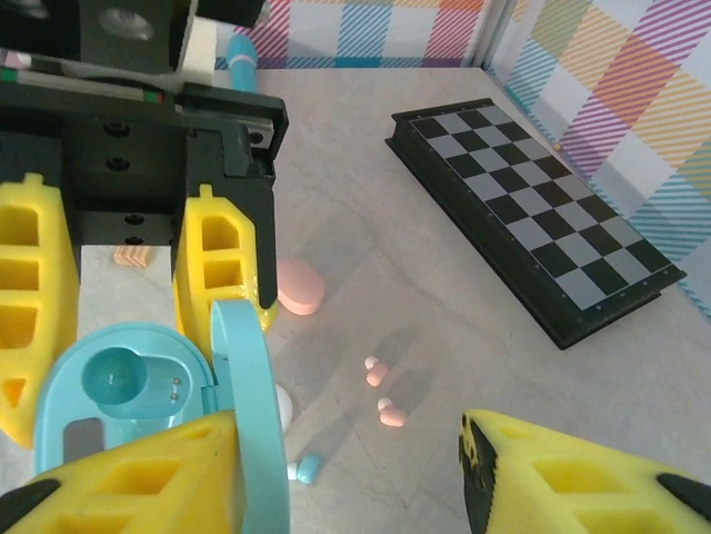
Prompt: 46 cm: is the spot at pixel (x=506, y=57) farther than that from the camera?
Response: Yes.

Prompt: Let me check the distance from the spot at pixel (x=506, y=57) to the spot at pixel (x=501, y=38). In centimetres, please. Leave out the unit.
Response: 3.7

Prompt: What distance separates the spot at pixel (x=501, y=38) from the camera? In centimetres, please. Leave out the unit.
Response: 80.3

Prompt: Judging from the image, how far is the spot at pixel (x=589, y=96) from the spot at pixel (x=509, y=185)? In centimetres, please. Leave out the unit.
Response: 25.6

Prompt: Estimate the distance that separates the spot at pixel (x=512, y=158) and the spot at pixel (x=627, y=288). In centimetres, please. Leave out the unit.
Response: 21.3

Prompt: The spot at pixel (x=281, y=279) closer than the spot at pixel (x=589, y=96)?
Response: Yes.

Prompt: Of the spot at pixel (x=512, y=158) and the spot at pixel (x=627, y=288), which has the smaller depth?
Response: spot at pixel (x=627, y=288)

